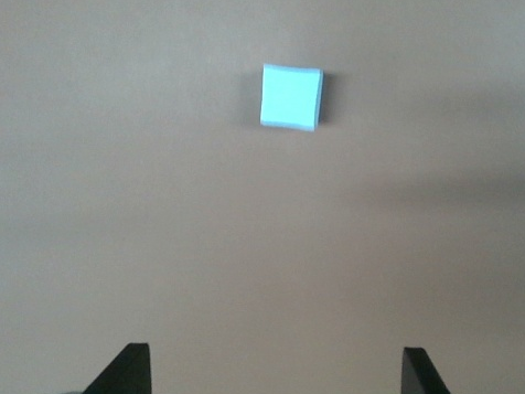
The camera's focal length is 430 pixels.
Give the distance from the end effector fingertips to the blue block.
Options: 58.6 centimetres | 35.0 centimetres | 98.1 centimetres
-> 35.0 centimetres
